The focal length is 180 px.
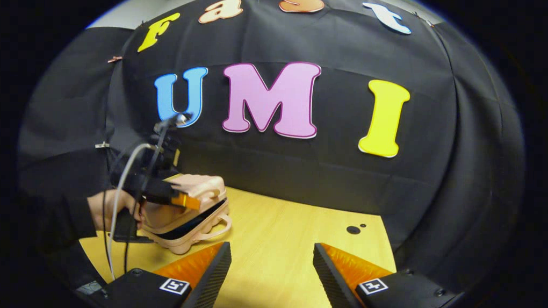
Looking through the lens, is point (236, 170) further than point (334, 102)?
Yes

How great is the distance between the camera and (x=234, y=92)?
0.599 meters

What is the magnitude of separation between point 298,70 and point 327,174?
1.461 feet

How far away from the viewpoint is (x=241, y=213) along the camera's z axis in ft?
2.032

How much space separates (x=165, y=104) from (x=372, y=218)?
3.603ft

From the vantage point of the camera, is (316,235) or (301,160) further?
(301,160)

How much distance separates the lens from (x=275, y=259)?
0.387m

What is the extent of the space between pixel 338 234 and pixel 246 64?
30.23 inches

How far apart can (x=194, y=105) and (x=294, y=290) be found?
0.805m

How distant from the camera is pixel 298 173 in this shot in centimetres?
66.0

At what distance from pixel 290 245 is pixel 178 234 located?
33.1cm

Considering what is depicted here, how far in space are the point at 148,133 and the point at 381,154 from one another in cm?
105.2

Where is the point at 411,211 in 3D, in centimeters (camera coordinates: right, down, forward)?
(62.9, 26.9, 55.0)

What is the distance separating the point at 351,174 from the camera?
1.954 feet

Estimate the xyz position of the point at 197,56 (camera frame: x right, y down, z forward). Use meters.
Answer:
(-0.325, -0.500, 0.584)

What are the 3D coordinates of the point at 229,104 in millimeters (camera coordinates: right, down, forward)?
(-170, -219, 623)

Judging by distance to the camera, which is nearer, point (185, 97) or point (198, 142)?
point (185, 97)

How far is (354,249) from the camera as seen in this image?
42.1 cm

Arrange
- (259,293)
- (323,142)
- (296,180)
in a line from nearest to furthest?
1. (259,293)
2. (323,142)
3. (296,180)

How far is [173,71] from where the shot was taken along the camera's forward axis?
2.000ft

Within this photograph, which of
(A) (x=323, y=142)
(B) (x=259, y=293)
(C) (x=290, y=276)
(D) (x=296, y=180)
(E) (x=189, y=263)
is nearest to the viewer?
(E) (x=189, y=263)

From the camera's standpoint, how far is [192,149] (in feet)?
2.484

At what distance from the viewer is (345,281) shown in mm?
69
